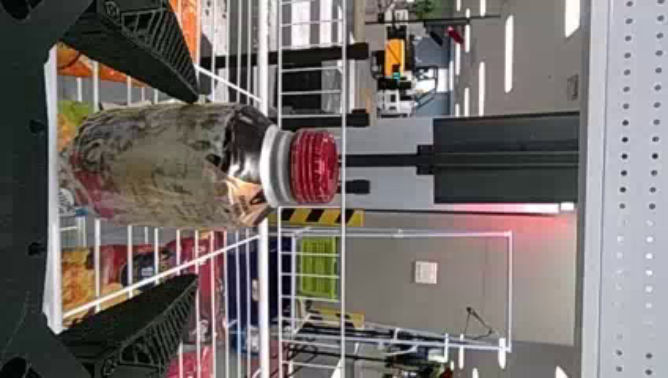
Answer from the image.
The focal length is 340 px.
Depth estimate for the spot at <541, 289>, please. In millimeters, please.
1806mm, roughly.
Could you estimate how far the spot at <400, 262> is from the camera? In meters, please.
The spot at <400, 262> sits about 1.966m away.
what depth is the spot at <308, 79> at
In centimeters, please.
It's about 207.5cm away.
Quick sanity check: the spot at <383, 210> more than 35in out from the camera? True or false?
true
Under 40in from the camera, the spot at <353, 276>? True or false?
false
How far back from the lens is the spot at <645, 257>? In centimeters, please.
Close to 32.3cm.
